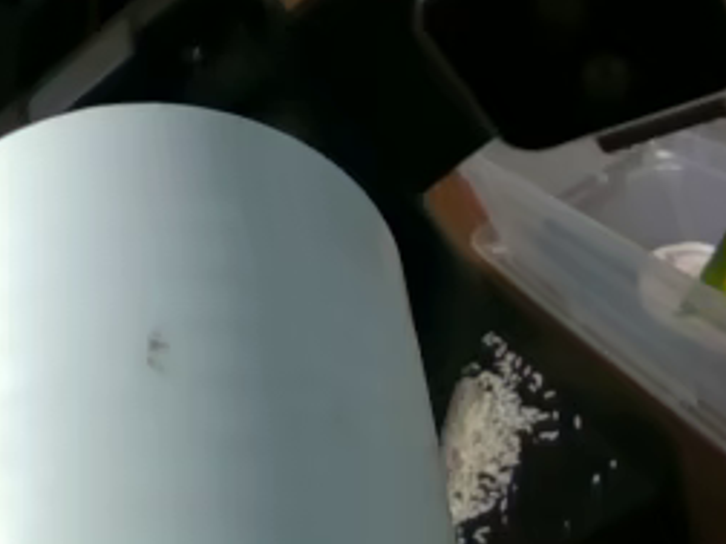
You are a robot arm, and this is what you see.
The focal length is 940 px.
At what distance from the camera does the spot at pixel (724, 536) appear?
Roughly 15.7 in from the viewpoint.
At what distance from the camera does the spot at pixel (344, 424) appear?
Roughly 3.5 in from the viewpoint.
At what distance from the camera does the spot at pixel (278, 263) appear?
Roughly 3.8 in from the viewpoint.
At what distance from the camera does the spot at pixel (522, 384) appear?
Roughly 20.4 in from the viewpoint.
At what distance from the camera does the spot at pixel (278, 56) appear?
Roughly 6.8 in from the viewpoint.
At what distance from the camera does the spot at pixel (681, 369) appear?
Roughly 17.3 in from the viewpoint.
Estimate depth: the spot at pixel (364, 413).
I'd say 3.6 in.
